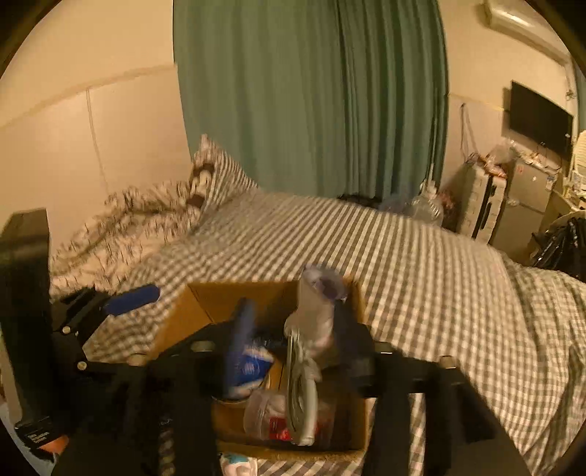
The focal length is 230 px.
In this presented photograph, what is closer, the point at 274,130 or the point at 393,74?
the point at 274,130

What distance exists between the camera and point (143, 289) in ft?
0.562

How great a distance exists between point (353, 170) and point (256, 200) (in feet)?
5.522

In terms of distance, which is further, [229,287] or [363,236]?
[363,236]

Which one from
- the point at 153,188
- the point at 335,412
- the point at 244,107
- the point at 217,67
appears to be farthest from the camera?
the point at 244,107

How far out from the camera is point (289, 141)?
124.3 centimetres

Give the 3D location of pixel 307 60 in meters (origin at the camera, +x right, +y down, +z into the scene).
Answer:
(0.097, -1.220, 1.119)

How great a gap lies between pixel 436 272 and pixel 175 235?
53.5 cm

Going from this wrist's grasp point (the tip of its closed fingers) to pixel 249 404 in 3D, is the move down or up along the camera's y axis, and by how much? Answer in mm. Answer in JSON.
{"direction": "down", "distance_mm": 128}

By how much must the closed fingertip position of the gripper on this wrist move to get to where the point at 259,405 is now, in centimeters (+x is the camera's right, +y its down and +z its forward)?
(-3.5, 12.4, 5.6)

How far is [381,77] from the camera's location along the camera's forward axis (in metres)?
1.451

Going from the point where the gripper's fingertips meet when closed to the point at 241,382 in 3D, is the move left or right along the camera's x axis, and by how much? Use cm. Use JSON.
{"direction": "left", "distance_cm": 5.9}

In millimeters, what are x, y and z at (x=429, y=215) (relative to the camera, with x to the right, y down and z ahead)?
(872, -192, 1247)

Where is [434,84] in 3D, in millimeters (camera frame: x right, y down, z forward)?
(1198, -1365, 1259)

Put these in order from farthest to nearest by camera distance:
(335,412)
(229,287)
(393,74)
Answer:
1. (393,74)
2. (229,287)
3. (335,412)

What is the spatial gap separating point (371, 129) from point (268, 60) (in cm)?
123.4

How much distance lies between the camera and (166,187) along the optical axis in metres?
0.546

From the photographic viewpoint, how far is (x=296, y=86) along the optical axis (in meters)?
1.118

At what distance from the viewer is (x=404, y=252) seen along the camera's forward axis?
0.394 meters

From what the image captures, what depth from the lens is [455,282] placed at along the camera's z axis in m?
0.316

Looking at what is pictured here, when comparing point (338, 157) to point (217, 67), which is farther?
point (338, 157)

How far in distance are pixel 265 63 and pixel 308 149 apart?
660 millimetres

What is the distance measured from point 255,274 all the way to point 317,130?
1391mm

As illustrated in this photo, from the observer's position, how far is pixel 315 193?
165.7cm

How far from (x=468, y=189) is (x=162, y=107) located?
184.2cm

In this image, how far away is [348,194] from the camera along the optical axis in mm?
2196

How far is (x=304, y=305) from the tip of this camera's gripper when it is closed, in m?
0.096
